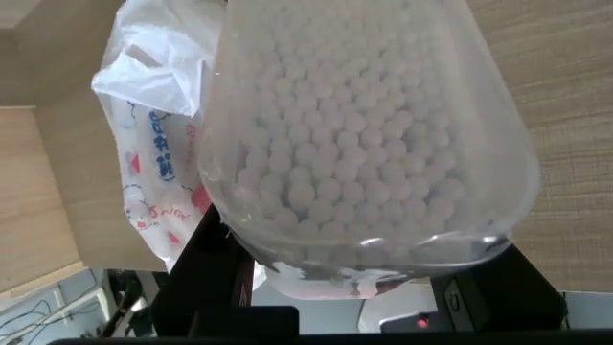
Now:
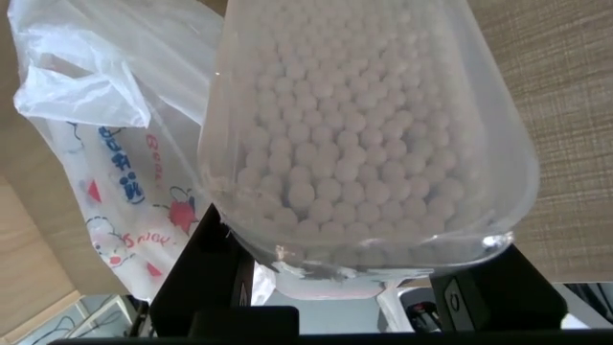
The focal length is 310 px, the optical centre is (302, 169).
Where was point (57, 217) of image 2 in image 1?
[83, 188]
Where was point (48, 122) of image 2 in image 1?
[112, 99]
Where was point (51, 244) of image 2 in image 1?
[68, 214]
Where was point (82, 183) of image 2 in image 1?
[128, 154]
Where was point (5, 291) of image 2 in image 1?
[21, 249]
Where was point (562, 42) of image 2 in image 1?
[523, 95]
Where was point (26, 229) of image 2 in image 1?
[50, 196]
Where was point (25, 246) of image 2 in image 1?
[46, 211]
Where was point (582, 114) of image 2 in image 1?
[535, 150]
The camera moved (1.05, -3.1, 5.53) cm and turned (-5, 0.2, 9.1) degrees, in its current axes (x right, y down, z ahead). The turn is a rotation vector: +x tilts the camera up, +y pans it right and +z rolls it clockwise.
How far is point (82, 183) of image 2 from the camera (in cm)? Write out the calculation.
Match in image 1: (128, 154)
Lens distortion: small
Corrected for the turn = (128, 154) rotated by (5, -0.2, -9.1) degrees = (124, 155)
Shift in x = 124 − 82 = 42 px
Pixels from centre = 124 − 302 = -178 px
Depth = (focal length × move right − pixels from centre × move ahead) / shift = (310 × 1.05 − (-178) × 5.53) / 42 = (325.5 − (-984.34)) / 42 = 1309.84 / 42 = 31.2 cm
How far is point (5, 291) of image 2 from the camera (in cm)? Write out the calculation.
Match in image 1: (21, 249)
Lens distortion: small
Corrected for the turn = (21, 249) rotated by (5, -0.2, -9.1) degrees = (40, 263)
Shift in x = 40 − 5 = 35 px
Pixels from centre = 40 − 302 = -262 px
Depth = (focal length × move right − pixels from centre × move ahead) / shift = (310 × 1.05 − (-262) × 5.53) / 35 = (325.5 − (-1448.86)) / 35 = 1774.36 / 35 = 50.7 cm
